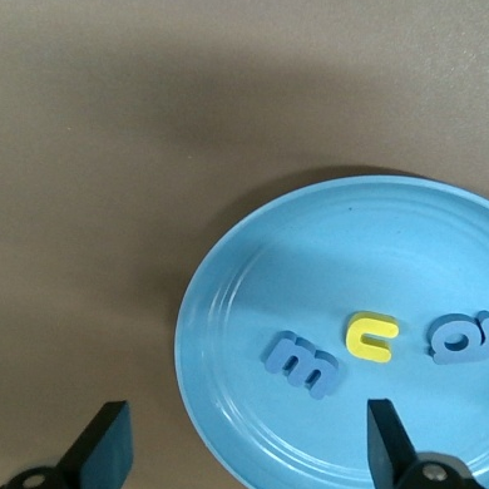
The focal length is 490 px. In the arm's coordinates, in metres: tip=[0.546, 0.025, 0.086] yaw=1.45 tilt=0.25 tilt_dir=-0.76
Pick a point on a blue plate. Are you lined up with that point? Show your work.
Blue plate: pixel (253, 296)
Spot straight below the gripper: (284, 301)
Offset right in the picture ≈ -0.015 m
Offset up in the picture ≈ 0.001 m
Picture right, in the arm's axes = (cos(yaw), sin(yaw)) = (cos(1.45), sin(1.45)) = (0.121, 0.993)
Picture up, in the arm's axes = (-sin(yaw), cos(yaw)) = (-0.993, 0.121)
Move = offset right · picture right + offset up · picture up = -0.015 · (0.121, 0.993) + 0.001 · (-0.993, 0.121) = (-0.003, -0.015) m
New position = tip + move = (0.546, 0.025) + (-0.003, -0.015) = (0.543, 0.010) m
Distance to move = √((-0.003)² + (-0.015)²) = 0.015 m
Lined up (within 0.02 m)? 0.015 < 0.02, so yes
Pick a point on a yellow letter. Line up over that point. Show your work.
Yellow letter: pixel (370, 335)
Spot straight below the gripper: (284, 301)
Offset right in the picture ≈ 0.043 m
Offset up in the picture ≈ -0.017 m
Picture right, in the arm's axes = (cos(yaw), sin(yaw)) = (cos(1.45), sin(1.45)) = (0.121, 0.993)
Picture up, in the arm's axes = (-sin(yaw), cos(yaw)) = (-0.993, 0.121)
Move = offset right · picture right + offset up · picture up = 0.043 · (0.121, 0.993) + (-0.017) · (-0.993, 0.121) = (0.022, 0.041) m
New position = tip + move = (0.546, 0.025) + (0.022, 0.041) = (0.568, 0.066) m
Distance to move = √(0.022² + 0.041²) = 0.047 m
Lined up before moving (within 0.02 m)? 0.047 ≥ 0.02, so no
